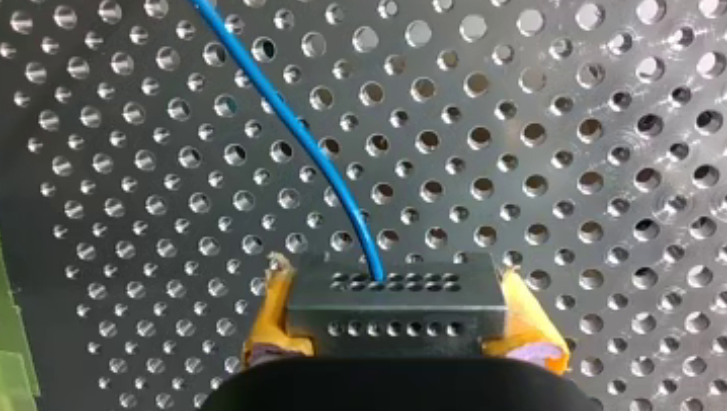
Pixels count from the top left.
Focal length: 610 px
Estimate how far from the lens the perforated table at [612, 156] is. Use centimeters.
The estimated depth of the perforated table at [612, 156] from the camera is 23 centimeters.
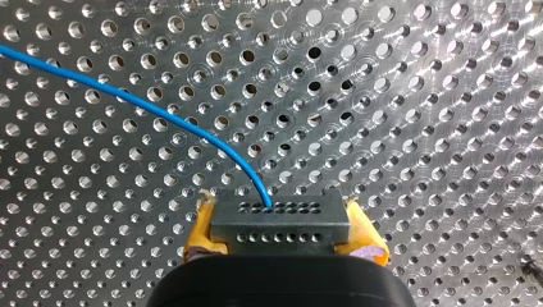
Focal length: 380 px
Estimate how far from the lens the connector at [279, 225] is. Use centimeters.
The estimated depth of the connector at [279, 225] from the camera is 12 centimeters.
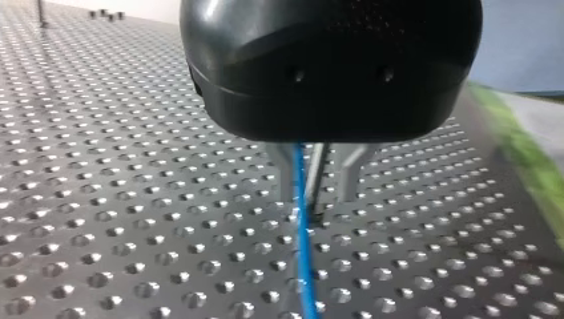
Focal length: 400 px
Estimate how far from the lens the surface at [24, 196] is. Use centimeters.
The estimated depth of the surface at [24, 196] from the camera is 21 centimeters.
